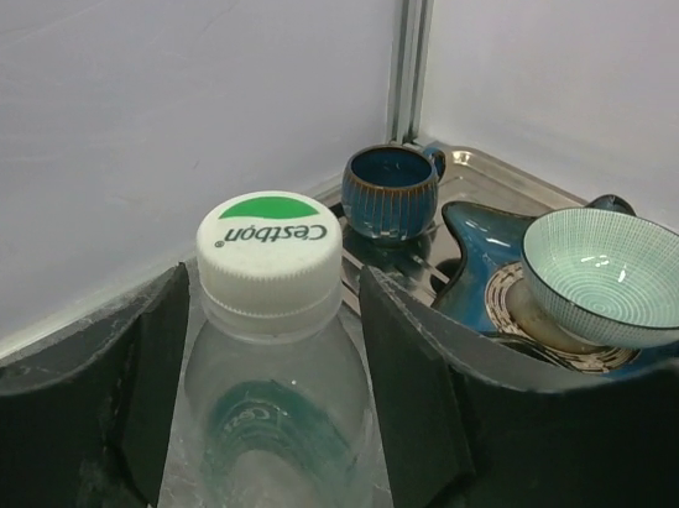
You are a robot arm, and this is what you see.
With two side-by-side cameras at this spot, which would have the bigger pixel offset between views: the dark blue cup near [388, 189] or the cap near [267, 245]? the cap
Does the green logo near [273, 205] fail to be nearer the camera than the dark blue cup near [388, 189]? no
